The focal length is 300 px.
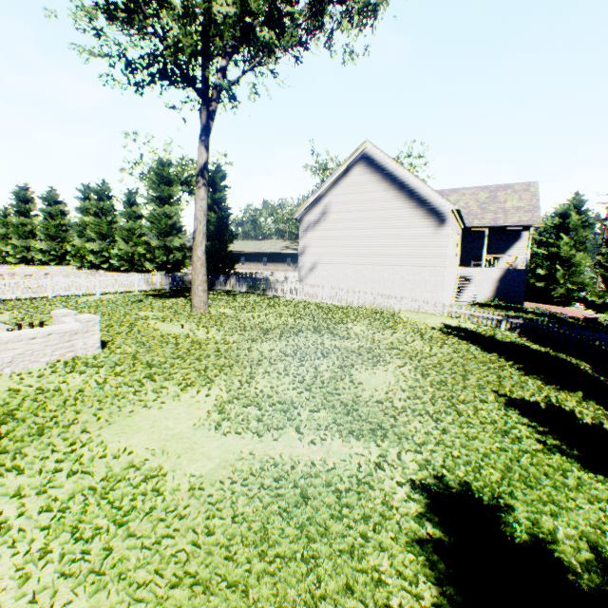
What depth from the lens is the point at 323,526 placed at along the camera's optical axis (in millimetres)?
3496

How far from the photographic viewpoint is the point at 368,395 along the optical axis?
22.4 feet

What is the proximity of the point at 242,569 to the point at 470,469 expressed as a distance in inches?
145

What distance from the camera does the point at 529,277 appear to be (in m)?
43.0

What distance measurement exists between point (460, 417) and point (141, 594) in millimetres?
5850

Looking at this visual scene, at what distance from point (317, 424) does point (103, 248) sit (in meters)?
42.7

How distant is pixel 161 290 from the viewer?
25016 millimetres

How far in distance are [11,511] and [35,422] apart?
1930mm

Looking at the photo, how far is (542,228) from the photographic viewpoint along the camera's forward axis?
139ft

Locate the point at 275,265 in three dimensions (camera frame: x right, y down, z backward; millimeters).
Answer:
(-4980, -6613, -52250)

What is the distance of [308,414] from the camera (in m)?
5.76

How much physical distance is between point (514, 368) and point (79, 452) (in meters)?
11.3

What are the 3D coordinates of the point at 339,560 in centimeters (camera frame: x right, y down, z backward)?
(36, 261, -309)

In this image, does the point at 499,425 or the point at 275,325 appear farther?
the point at 275,325

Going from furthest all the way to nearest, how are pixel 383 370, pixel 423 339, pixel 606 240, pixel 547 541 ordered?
pixel 606 240
pixel 423 339
pixel 383 370
pixel 547 541

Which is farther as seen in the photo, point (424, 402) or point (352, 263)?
point (352, 263)

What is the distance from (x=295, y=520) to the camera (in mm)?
3498

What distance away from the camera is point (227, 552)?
3.07 m

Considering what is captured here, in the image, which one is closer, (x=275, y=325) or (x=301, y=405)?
(x=301, y=405)

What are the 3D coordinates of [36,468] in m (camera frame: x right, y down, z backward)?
(-3.44, 2.12, -3.91)

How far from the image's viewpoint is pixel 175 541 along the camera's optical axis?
10.2 feet

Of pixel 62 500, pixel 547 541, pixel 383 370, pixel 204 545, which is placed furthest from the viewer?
pixel 383 370

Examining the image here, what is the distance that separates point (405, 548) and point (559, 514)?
2.37 metres
